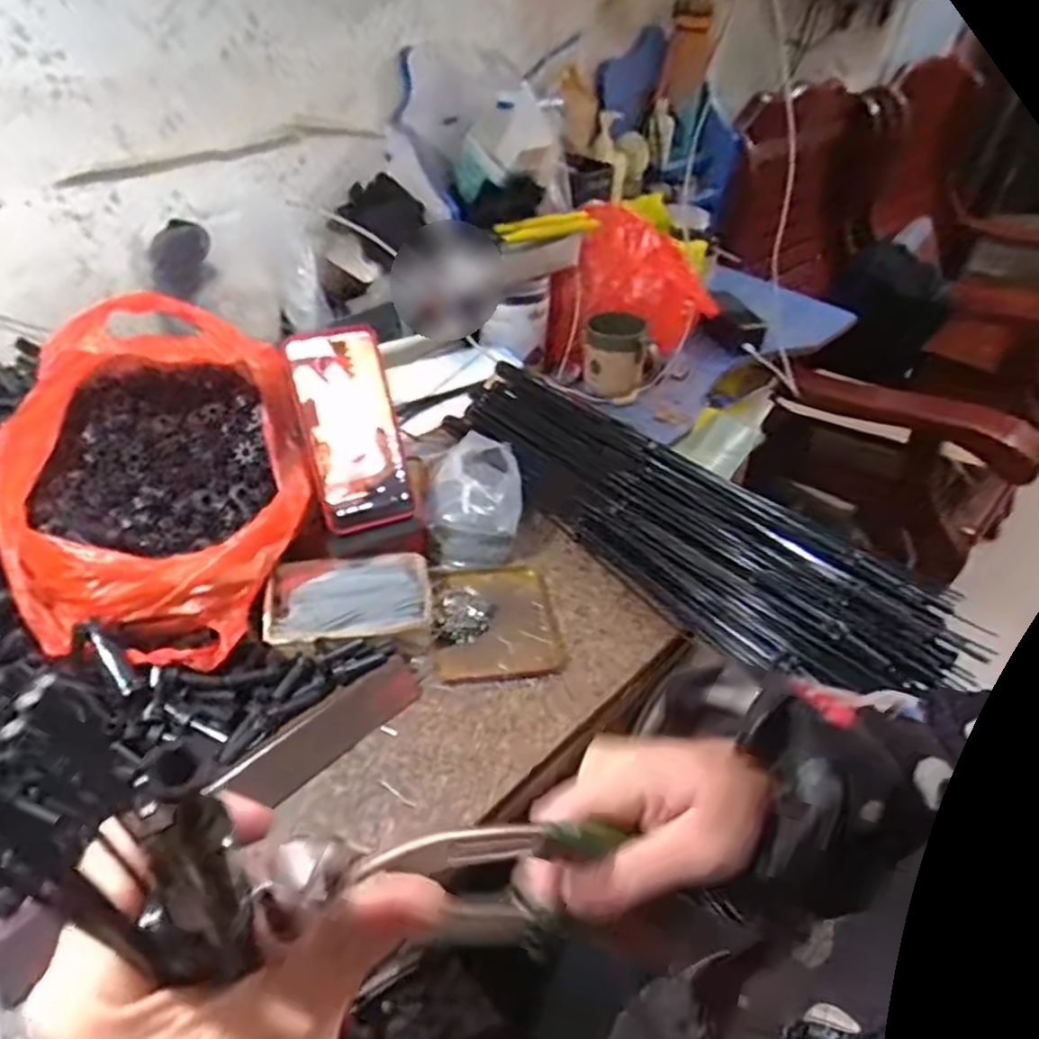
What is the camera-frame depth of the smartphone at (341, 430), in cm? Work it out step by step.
Edge pixels: (326, 330), (375, 528)
Actual span parallel to the image plane ≈ 17.0 cm
Apparent span = √((375 - 326)² + (528 - 330)²) = 204 px
Focal length ≈ 710 px
Depth = focal length · actual span / apparent span = 710 · 17.0 / 204 = 59.2 cm
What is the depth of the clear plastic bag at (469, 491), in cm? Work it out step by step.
Edge pixels: (474, 431), (474, 569)
Actual span parallel to the image plane ≈ 13.0 cm
Apparent span = 569 - 431 = 138 px
Depth = focal length · actual span / apparent span = 710 · 13.0 / 138 = 66.9 cm
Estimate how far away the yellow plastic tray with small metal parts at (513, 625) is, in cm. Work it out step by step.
Edge pixels: (432, 656), (568, 656)
Actual span parallel to the image plane ≈ 11.5 cm
Apparent span = 568 - 432 = 136 px
Depth = focal length · actual span / apparent span = 710 · 11.5 / 136 = 60.0 cm
